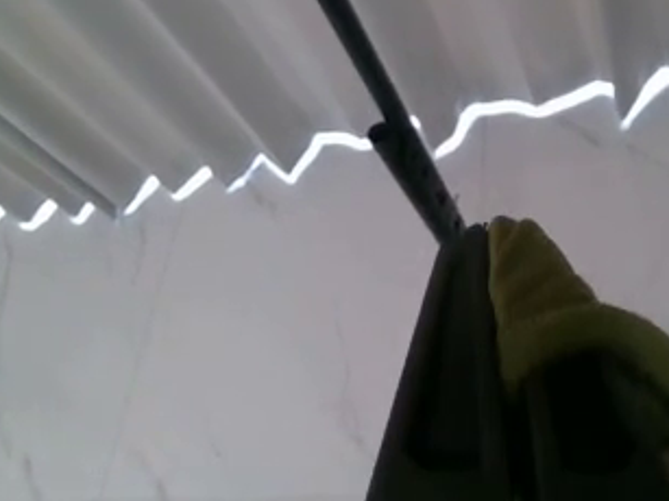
<question>Determine the additional camera distance of the spot at pixel <177, 133> over the spot at pixel <219, 471>. Give it in m.</question>
<answer>0.28m.</answer>
<question>Give the depth of the spot at pixel <162, 462> relative to the camera. Give it in m.</question>
<answer>1.46m.</answer>
<question>Depth to the spot at pixel <391, 197>, please. Give it in m.</question>
<answer>1.53m.</answer>
<question>For this image, determine the depth of the spot at pixel <190, 273>. Give it in m.</question>
<answer>1.67m.</answer>
<question>What depth would a depth sensor at the camera report for the spot at pixel <225, 168>? Give it in m.</question>
<answer>1.76m.</answer>
<question>Please report the distance between the lens and the spot at pixel <382, 358>. Give it in m.</question>
<answer>1.36m.</answer>
